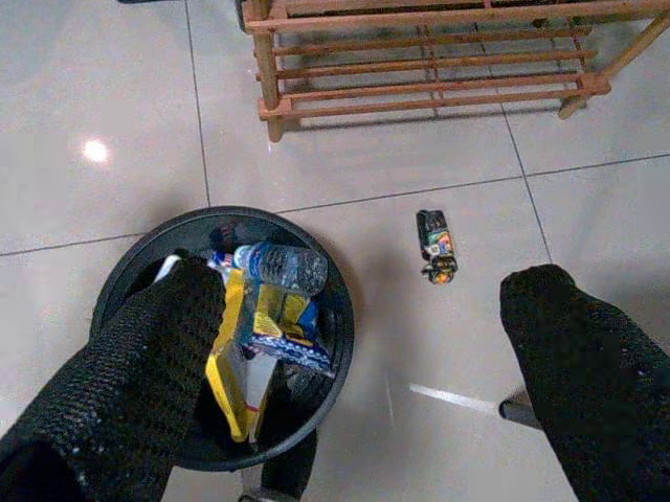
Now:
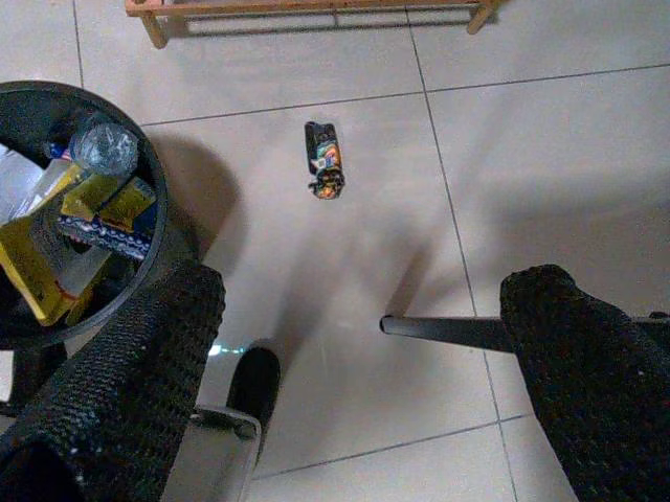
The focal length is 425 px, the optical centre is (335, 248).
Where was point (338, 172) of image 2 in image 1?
[452, 258]
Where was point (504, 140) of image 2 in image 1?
[603, 220]
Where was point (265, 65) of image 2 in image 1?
[373, 155]
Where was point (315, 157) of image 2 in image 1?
[428, 243]
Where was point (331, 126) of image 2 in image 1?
[440, 213]
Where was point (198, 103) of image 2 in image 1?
[313, 193]
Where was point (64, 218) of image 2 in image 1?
[257, 336]
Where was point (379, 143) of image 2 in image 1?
[485, 227]
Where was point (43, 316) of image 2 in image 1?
[238, 433]
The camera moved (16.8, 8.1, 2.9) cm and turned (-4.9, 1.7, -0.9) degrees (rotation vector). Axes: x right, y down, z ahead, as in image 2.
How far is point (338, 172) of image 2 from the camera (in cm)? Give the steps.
Same point in image 1: (452, 258)
Lens distortion: small
Without the rotation = (452, 258) rotated by (4.9, -1.7, 0.9) degrees = (439, 223)
Disparity in x = 439 − 338 = 101 px
Pixels from centre = 439 − 335 = 104 px
Depth = (focal length × move right − pixels from centre × move ahead) / disparity = (425 × 16.8 − 104 × 2.9) / 101 = (7140 − 301.6) / 101 = 6838.4 / 101 = 67.7 cm
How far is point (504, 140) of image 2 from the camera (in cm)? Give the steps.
Same point in image 1: (603, 220)
Lens distortion: small
Without the rotation = (603, 220) rotated by (4.9, -1.7, 0.9) degrees = (589, 188)
Disparity in x = 589 − 504 = 85 px
Pixels from centre = 589 − 335 = 254 px
Depth = (focal length × move right − pixels from centre × move ahead) / disparity = (425 × 16.8 − 254 × 2.9) / 85 = (7140 − 736.6) / 85 = 6403.4 / 85 = 75.3 cm
